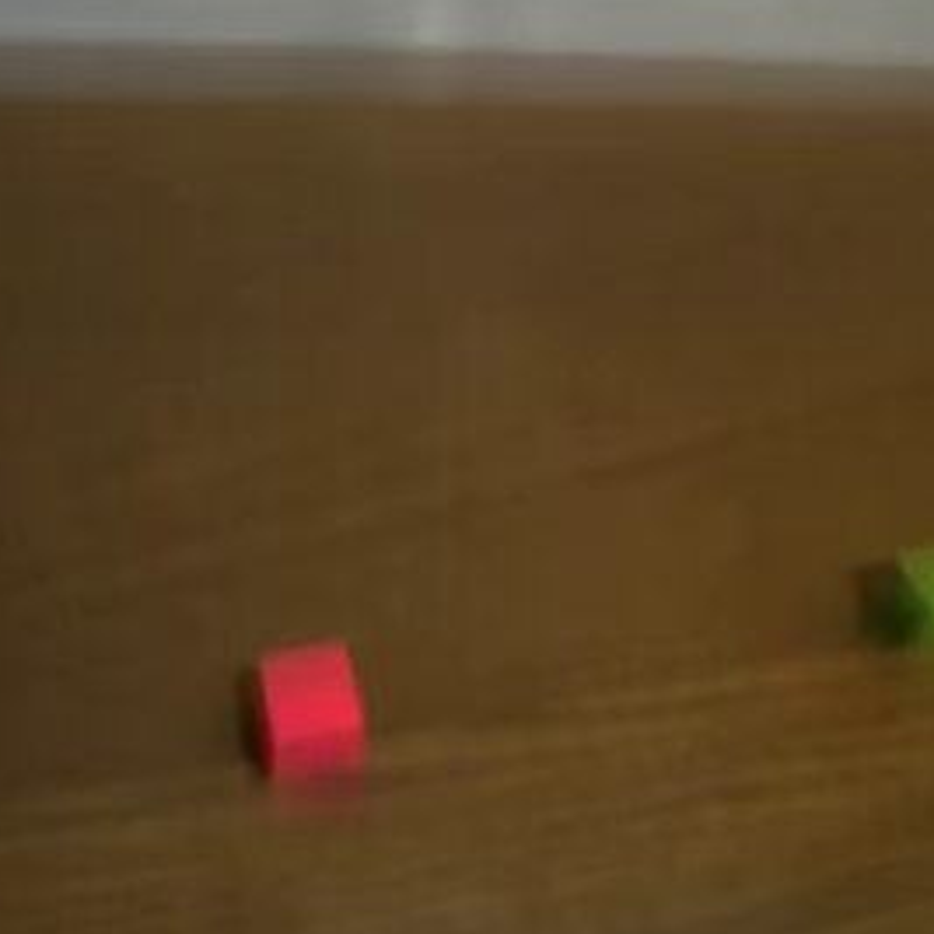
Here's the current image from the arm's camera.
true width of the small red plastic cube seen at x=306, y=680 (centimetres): 2.9
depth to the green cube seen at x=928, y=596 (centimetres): 40.6
